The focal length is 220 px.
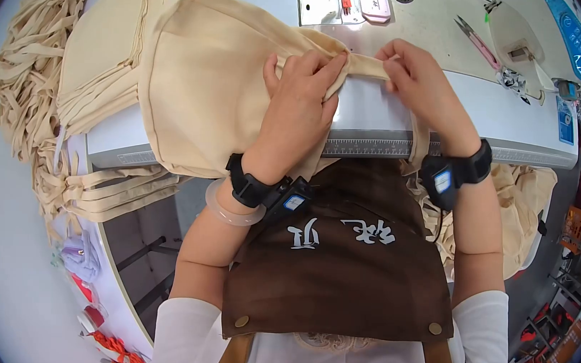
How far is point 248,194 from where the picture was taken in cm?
23.3

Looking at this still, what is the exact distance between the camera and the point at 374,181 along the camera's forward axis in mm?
393

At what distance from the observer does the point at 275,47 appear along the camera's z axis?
0.761 feet

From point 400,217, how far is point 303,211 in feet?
0.652

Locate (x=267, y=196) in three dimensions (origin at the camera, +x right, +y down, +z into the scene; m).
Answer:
(-0.027, 0.017, 0.257)

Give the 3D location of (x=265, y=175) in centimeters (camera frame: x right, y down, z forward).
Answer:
(-2.6, -0.6, 22.7)

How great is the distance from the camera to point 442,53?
217 mm

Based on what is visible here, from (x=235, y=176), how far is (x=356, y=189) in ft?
0.833

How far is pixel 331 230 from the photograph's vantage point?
0.886ft

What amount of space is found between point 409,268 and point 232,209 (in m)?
0.214

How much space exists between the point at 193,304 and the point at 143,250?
41.90 inches

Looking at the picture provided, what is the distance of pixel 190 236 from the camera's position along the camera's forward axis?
269 mm

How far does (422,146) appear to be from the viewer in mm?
243

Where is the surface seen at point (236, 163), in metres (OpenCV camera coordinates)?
(-0.060, -0.020, 0.238)

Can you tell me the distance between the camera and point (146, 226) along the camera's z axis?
1231 mm

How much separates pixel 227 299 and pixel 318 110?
20.9 cm

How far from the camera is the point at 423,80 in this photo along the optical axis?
0.168 meters
